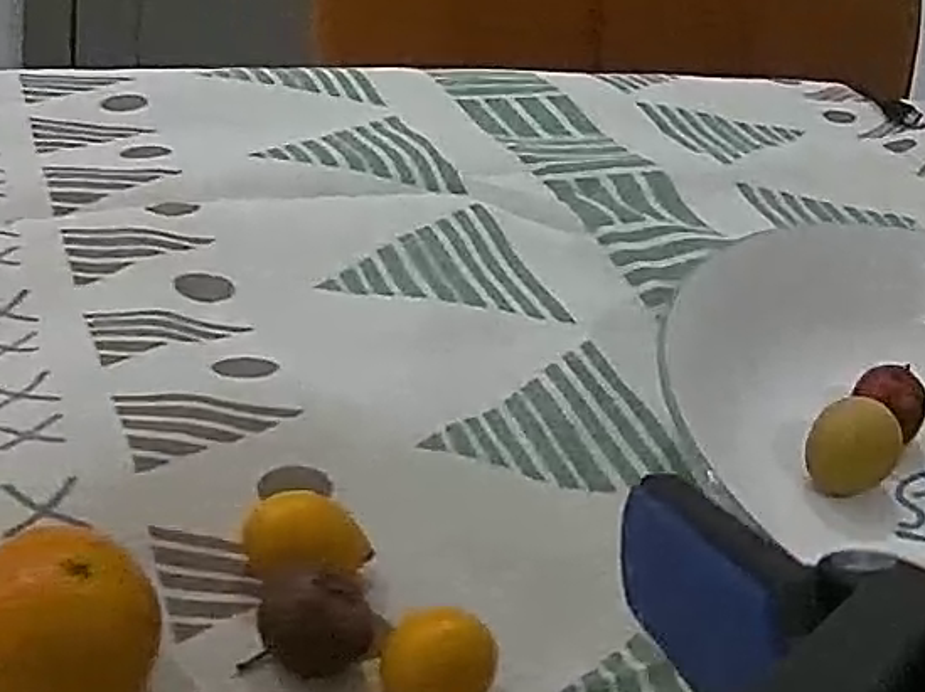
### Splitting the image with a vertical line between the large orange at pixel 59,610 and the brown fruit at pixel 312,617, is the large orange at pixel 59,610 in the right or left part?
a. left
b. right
a

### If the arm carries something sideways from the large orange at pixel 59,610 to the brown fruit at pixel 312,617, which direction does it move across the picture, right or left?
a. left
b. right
b

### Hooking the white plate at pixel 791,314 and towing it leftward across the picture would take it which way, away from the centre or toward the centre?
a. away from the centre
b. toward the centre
b

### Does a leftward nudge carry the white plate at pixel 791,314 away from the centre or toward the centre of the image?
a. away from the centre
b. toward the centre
b

